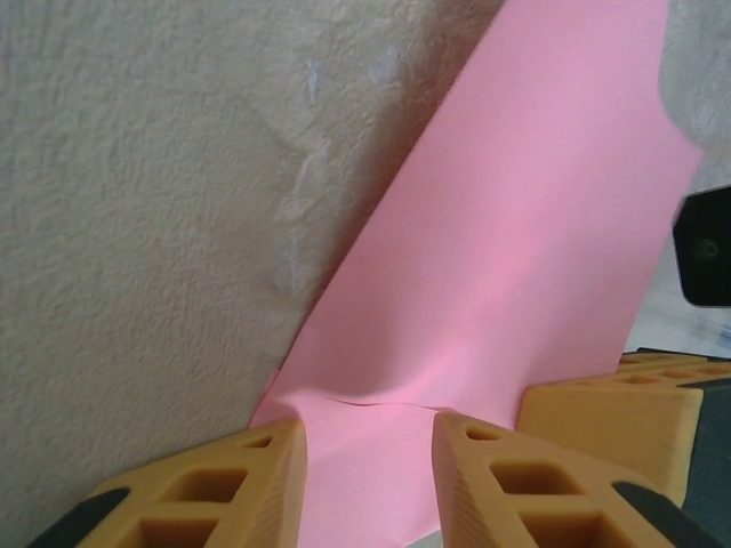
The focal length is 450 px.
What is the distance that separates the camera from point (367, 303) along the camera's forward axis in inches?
3.58

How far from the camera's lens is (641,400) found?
0.106m

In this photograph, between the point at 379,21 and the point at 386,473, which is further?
the point at 386,473

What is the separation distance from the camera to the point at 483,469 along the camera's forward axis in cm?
6.8

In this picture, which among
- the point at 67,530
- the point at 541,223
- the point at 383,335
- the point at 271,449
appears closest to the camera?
the point at 67,530

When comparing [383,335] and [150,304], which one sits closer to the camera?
[150,304]

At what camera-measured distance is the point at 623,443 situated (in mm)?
107

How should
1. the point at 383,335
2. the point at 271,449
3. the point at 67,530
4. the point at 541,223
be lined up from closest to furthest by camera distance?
the point at 67,530 < the point at 271,449 < the point at 383,335 < the point at 541,223

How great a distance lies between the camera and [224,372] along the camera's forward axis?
7.6cm

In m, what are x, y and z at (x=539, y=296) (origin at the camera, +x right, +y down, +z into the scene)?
(0.057, 0.008, 0.141)

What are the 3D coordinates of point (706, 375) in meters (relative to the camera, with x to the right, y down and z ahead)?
(0.097, 0.029, 0.123)

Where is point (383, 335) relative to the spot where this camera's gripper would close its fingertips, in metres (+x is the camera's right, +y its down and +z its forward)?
(0.004, -0.021, 0.002)

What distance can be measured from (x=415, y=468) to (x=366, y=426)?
0.095 ft

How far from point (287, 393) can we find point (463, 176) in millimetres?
59

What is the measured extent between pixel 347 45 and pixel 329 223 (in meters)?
0.029

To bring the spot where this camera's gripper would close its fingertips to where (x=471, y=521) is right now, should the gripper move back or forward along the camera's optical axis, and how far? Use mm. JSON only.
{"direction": "back", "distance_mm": 31}

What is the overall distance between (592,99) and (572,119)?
11 millimetres

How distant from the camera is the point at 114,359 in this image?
0.063 metres

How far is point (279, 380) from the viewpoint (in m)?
0.085

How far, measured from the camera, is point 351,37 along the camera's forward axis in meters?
0.070

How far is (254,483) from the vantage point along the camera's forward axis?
0.065 m

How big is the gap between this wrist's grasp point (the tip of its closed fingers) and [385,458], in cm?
2.4

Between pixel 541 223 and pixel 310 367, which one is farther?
pixel 541 223

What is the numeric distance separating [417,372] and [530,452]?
0.038 meters

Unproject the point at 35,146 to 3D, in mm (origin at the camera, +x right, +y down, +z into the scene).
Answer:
(-36, -14, 49)

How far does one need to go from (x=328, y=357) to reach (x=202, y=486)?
3.1 centimetres

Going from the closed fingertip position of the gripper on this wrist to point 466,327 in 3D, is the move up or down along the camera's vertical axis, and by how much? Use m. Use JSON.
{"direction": "up", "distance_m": 0.020}
